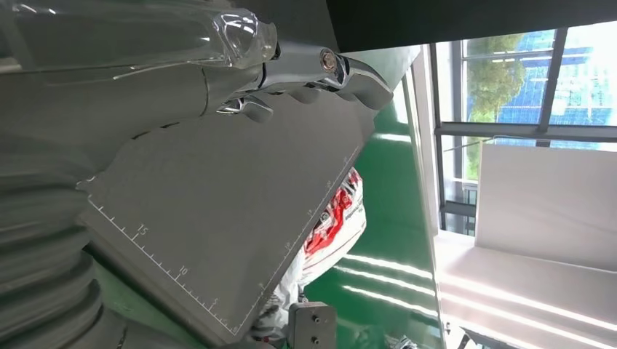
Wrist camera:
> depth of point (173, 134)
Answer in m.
0.238 metres
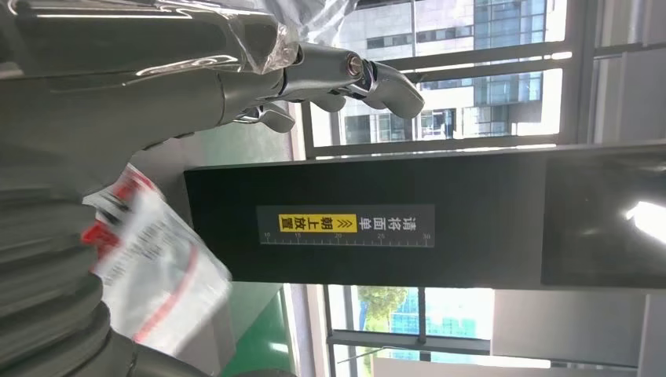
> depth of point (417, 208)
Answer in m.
0.363 metres
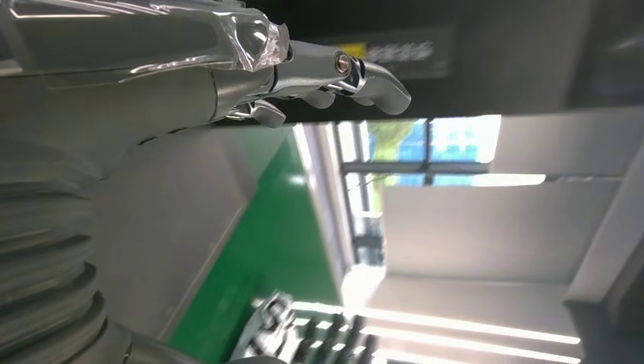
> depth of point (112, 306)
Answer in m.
0.319 metres
